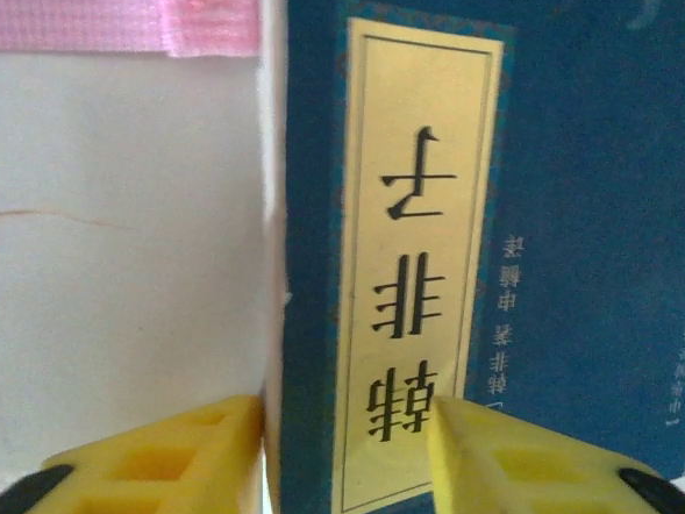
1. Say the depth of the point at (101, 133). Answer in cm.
7.2 centimetres
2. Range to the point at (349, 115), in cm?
7.9 centimetres
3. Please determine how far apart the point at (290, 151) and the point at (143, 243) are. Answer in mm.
30 millimetres
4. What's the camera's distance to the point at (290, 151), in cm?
7.7 centimetres
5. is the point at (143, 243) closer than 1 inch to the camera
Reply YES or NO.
NO
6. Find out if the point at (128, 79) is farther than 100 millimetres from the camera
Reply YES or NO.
NO
